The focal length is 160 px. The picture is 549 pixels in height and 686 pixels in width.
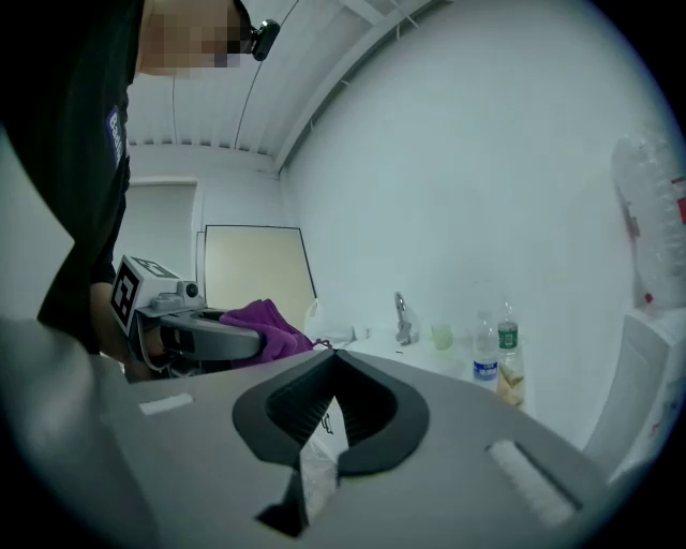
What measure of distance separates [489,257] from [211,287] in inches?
63.51

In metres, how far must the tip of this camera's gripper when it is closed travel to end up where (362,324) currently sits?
0.93

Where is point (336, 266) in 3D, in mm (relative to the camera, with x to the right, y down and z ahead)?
(-44, -30, 1201)

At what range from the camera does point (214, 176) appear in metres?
1.40

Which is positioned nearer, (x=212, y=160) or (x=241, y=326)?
(x=241, y=326)

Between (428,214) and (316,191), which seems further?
(316,191)

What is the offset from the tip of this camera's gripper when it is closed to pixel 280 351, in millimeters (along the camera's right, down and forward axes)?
(-46, 16, 19)

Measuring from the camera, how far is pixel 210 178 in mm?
1368

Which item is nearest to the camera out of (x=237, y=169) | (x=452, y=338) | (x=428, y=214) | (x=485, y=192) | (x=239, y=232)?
(x=485, y=192)

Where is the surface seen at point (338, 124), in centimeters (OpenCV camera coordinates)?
(-3.0, -118.5, 105.9)

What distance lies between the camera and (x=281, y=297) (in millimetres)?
1302

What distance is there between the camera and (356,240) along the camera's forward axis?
1021mm

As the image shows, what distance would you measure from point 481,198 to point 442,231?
0.677 feet

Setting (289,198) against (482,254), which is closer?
(482,254)

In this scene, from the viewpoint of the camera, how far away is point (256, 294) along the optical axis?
3.948 feet

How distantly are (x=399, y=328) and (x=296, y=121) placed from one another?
6.415 feet

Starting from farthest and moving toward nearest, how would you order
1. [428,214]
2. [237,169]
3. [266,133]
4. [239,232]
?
[237,169], [266,133], [239,232], [428,214]

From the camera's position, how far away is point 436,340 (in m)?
0.58

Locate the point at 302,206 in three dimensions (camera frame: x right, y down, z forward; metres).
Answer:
(-0.390, -0.639, 1.534)

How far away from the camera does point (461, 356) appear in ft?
1.58

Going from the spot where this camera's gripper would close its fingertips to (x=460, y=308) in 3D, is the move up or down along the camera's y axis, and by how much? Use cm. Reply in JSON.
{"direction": "down", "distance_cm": 10.3}

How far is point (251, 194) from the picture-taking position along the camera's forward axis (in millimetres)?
1612

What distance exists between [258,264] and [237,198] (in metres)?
0.88

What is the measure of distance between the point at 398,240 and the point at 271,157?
2037 mm

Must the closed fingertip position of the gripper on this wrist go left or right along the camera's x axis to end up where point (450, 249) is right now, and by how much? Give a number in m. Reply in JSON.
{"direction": "right", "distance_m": 0.457}

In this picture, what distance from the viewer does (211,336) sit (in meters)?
0.11

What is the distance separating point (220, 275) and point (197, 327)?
1.27m
